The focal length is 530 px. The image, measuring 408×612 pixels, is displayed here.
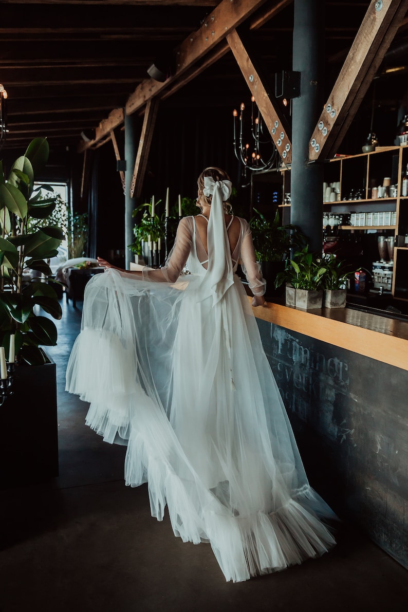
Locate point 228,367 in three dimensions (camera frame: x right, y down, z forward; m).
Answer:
(0.13, 0.31, 2.67)

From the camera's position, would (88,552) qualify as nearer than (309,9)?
Yes

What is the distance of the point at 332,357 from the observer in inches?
107

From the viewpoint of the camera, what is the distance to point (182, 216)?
5562 mm

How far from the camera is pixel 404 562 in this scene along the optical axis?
227 centimetres

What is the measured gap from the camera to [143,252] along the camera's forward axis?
681cm

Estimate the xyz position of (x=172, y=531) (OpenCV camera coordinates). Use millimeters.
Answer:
(-153, 1107, 2586)

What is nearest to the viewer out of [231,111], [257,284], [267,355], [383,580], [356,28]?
[383,580]

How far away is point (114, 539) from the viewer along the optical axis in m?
2.49

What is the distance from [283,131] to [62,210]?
1018 cm

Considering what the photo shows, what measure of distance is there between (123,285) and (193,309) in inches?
17.9

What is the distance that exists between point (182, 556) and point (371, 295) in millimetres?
3747

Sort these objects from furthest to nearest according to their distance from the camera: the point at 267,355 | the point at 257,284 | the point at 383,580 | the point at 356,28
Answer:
the point at 356,28
the point at 267,355
the point at 257,284
the point at 383,580

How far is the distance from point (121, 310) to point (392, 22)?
2.05 m

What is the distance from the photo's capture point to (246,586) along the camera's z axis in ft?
7.09

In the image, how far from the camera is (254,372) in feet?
8.85

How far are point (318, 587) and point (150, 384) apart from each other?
1.26 meters

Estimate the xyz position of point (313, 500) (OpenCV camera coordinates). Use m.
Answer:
(0.56, 1.00, 2.69)

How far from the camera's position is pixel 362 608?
2033mm

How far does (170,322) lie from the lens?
2.89m

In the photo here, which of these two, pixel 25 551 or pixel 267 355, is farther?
pixel 267 355

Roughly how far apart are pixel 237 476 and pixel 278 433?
1.09ft

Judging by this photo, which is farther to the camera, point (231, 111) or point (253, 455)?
point (231, 111)
